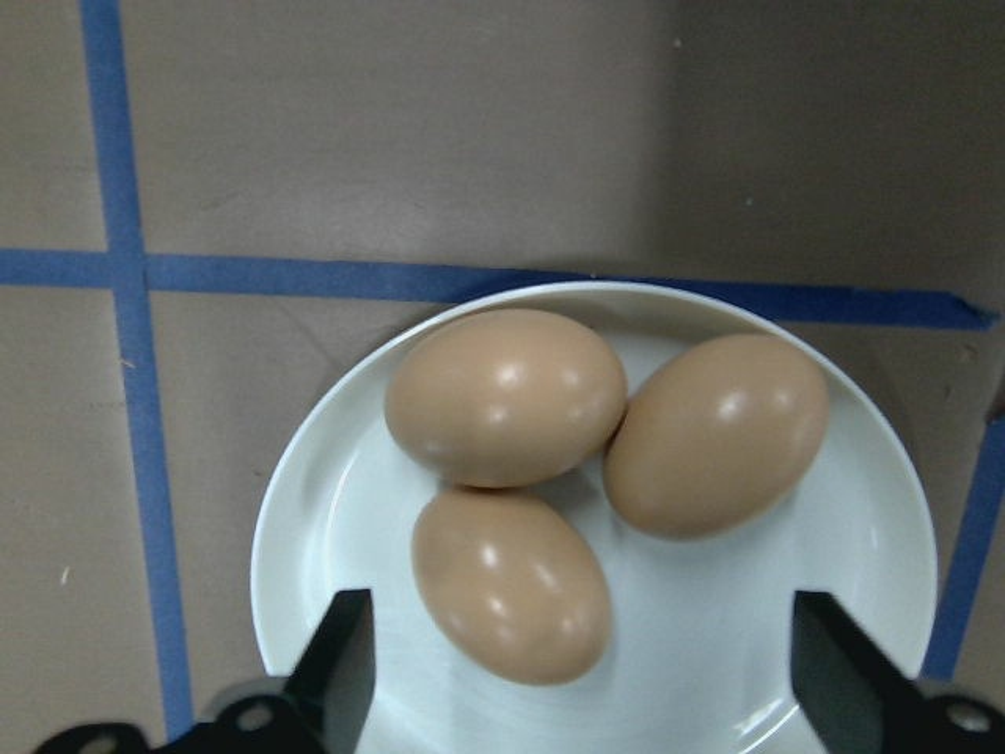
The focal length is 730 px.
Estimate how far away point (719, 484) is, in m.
0.161
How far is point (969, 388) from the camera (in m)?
0.193
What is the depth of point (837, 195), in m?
0.179
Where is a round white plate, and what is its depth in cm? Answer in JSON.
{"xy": [715, 629], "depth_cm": 21.1}
